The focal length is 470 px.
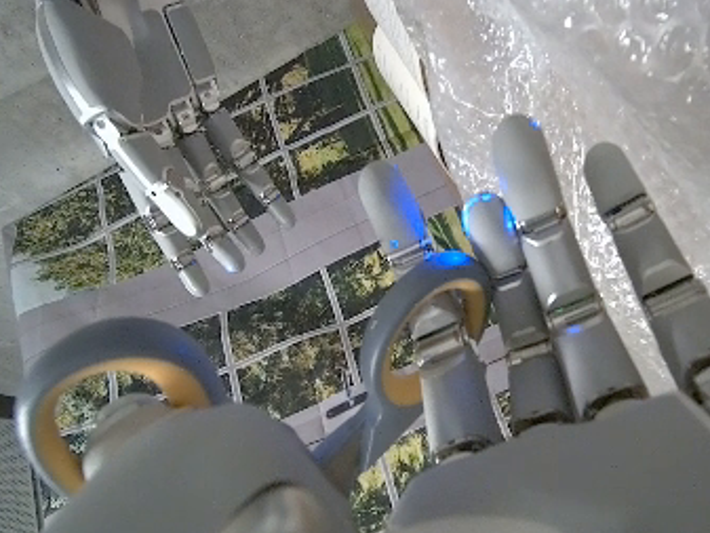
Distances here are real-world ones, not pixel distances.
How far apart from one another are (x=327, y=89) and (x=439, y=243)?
1.421 feet

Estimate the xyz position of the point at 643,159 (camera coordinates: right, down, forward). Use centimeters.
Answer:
(13.4, -4.7, 20.1)

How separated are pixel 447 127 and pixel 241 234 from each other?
0.17 meters

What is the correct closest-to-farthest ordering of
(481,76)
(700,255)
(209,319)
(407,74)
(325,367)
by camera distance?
(700,255) < (481,76) < (407,74) < (325,367) < (209,319)

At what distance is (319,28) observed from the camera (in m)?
1.15

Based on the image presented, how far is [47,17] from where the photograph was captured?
0.28 metres

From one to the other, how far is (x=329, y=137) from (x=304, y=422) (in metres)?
0.54

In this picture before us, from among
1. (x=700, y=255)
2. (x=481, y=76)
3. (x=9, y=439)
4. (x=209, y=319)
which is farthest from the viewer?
(x=9, y=439)

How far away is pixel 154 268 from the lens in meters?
1.03

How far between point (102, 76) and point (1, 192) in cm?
113.5

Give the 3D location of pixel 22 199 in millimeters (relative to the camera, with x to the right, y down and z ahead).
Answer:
(-734, -132, 1258)

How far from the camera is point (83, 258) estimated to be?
1.09m

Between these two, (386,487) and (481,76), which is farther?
(386,487)

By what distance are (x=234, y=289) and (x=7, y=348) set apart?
1.09 m

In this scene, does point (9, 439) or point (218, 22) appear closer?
point (218, 22)

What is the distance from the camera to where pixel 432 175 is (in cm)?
92.3

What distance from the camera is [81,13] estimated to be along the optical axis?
0.29 m

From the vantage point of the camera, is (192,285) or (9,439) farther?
(9,439)

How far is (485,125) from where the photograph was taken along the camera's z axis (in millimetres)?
321

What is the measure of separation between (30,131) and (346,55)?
0.66m

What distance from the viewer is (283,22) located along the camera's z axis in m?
1.12

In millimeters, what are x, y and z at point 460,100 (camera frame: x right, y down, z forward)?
(74, -103, 320)

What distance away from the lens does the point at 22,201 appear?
1261 millimetres
